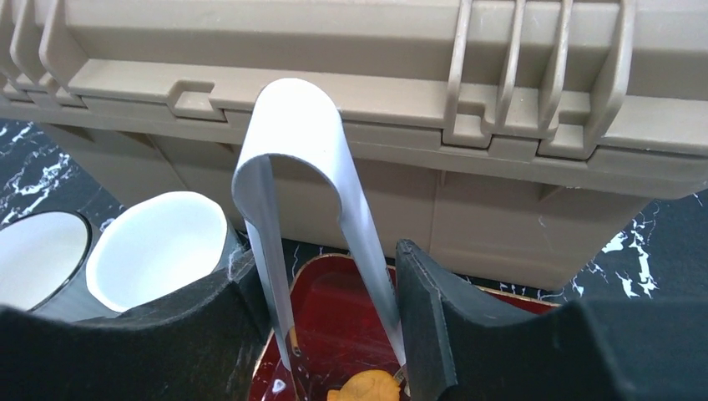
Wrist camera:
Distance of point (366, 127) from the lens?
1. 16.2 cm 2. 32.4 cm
1. 16.2 cm
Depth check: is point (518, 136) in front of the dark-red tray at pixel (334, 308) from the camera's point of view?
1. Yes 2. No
1. Yes
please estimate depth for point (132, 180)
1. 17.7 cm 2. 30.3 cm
2. 30.3 cm
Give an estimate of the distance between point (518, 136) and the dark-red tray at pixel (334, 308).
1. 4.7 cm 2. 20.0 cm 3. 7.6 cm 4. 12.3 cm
2. 20.0 cm
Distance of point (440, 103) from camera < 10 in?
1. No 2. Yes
2. Yes
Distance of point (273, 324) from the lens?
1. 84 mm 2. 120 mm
2. 120 mm
